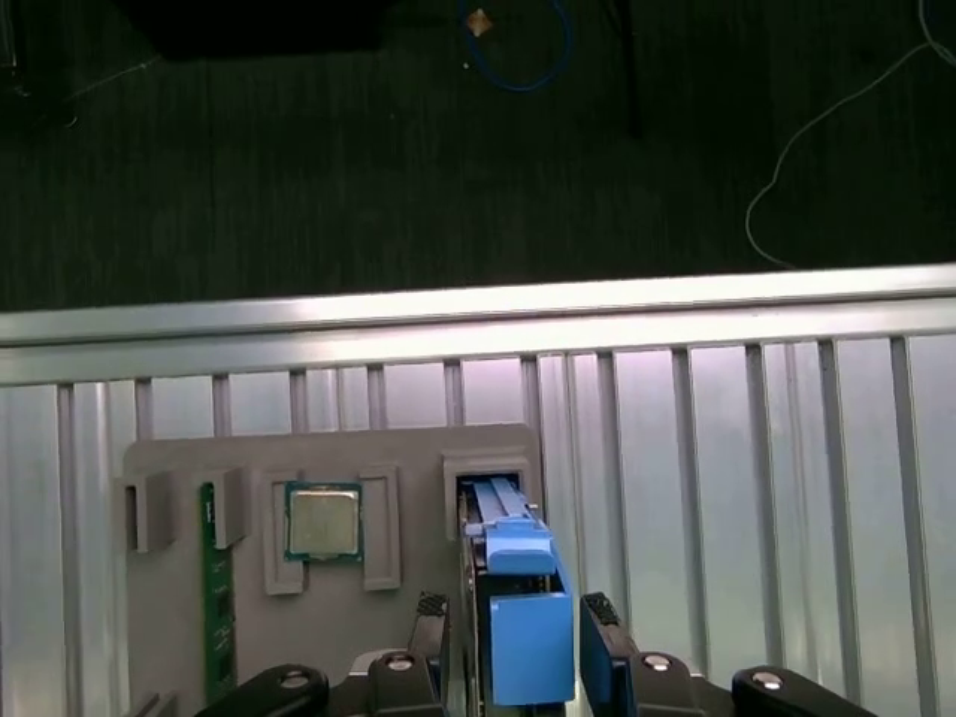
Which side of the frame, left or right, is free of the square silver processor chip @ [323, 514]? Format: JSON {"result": "right"}
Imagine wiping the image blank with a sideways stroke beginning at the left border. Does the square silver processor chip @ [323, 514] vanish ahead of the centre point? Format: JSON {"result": "yes"}
